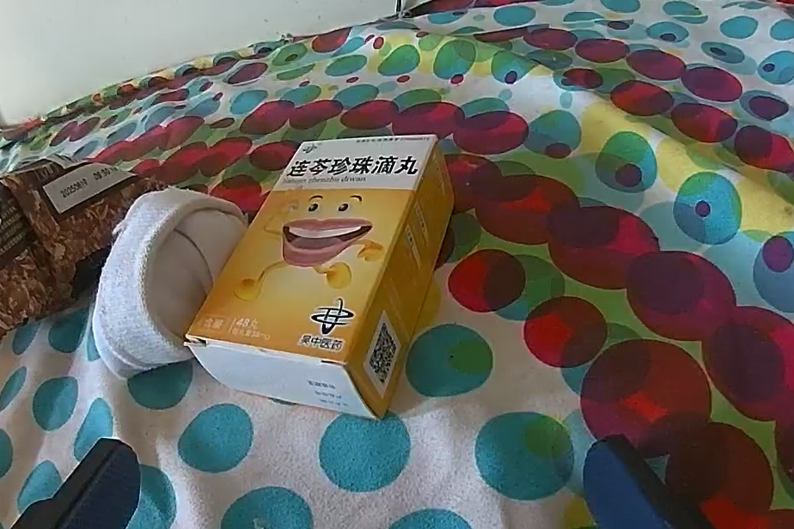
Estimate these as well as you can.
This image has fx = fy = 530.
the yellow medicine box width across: 5.5 cm.
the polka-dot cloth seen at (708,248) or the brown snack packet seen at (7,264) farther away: The brown snack packet.
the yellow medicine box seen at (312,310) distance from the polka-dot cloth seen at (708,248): 12.0 cm.
